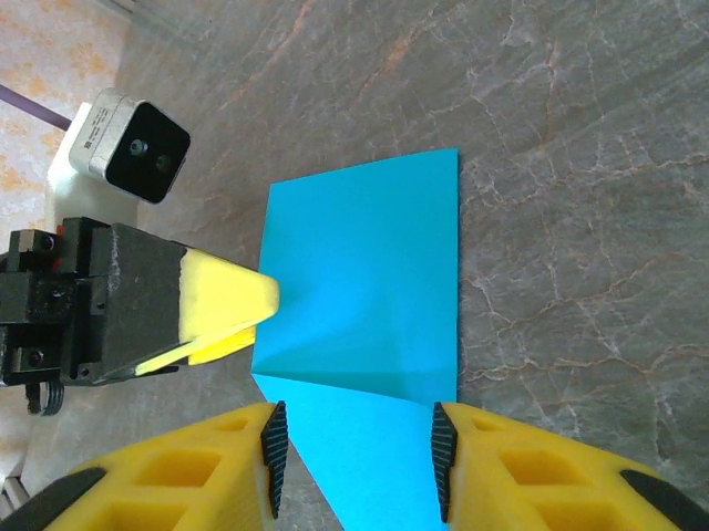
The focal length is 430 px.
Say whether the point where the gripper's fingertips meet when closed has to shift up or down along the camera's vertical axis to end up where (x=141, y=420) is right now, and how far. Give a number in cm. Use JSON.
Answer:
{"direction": "down", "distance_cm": 8.7}

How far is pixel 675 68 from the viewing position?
130 mm

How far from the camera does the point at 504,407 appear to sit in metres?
0.144

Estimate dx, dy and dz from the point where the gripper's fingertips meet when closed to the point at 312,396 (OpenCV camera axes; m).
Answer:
(-0.021, 0.026, 0.102)

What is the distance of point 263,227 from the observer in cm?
26.9

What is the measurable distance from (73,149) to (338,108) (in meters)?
0.131

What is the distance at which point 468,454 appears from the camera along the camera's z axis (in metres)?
0.069

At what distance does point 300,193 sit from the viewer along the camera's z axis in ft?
0.761

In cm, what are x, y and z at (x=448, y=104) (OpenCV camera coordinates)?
(3.9, -6.9, 18.8)

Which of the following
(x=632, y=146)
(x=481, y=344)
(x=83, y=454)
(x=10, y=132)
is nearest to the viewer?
(x=632, y=146)

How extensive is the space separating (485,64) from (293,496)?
21.1cm

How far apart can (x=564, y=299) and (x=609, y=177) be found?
0.135 ft

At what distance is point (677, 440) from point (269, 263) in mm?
181

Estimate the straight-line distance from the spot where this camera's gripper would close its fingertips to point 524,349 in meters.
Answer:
0.074

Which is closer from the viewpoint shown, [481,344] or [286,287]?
[481,344]

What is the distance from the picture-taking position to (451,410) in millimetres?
84

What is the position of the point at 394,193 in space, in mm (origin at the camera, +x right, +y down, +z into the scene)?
(16, -30, 192)

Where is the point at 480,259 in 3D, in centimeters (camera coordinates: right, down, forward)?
(4.5, -0.1, 16.2)

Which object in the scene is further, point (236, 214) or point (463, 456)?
point (236, 214)

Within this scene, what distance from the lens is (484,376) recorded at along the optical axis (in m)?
0.151

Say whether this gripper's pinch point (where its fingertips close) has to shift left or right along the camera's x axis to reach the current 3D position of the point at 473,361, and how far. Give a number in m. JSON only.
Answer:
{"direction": "right", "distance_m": 0.041}

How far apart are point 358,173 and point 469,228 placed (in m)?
0.067

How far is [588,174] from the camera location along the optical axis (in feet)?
0.463

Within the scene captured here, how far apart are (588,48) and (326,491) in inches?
7.91

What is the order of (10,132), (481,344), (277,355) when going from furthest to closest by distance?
(10,132)
(277,355)
(481,344)

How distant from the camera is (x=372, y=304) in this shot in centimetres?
18.4

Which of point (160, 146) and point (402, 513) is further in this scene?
point (160, 146)
